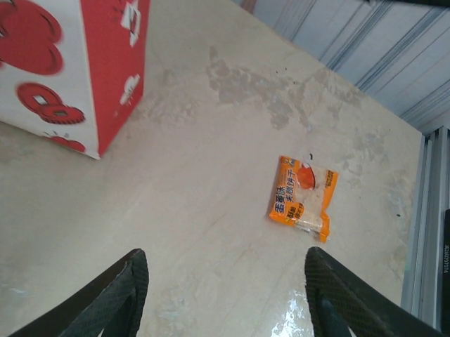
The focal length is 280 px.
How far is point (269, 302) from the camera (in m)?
0.273
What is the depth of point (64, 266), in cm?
23.3
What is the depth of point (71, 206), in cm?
25.8
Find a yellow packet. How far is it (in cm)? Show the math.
Location: (305, 186)
Edge pixels: (275, 193), (329, 204)
Size in pixels = √((329 − 275)² + (204 − 193)²) = 55 px
True size ≈ 7.0 cm
Distance from the camera = focal length × true size ÷ size in pixels = 280 × 7.0 ÷ 55 = 35.6 cm
